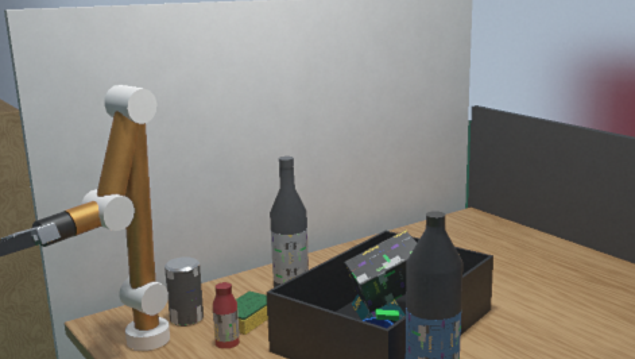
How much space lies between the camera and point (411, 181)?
2011 mm

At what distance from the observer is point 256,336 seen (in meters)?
1.415

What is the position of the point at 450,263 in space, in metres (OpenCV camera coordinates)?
(0.201, 0.127, 1.104)

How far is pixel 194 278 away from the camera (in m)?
1.448

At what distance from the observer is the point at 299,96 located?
174.8 cm

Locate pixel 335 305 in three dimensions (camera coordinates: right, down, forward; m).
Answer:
(0.036, 0.254, 1.489)

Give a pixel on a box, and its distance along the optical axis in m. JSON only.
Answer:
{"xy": [382, 271], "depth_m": 1.286}

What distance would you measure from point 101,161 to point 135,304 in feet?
1.060

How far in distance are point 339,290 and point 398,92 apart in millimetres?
639

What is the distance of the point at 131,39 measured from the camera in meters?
1.500

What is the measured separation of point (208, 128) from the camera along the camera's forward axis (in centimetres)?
163.5

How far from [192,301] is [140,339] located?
0.417 feet

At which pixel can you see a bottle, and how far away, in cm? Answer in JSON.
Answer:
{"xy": [433, 316], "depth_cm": 111.8}

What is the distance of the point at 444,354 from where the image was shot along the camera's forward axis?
113.7 cm

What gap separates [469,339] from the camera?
136.9 centimetres
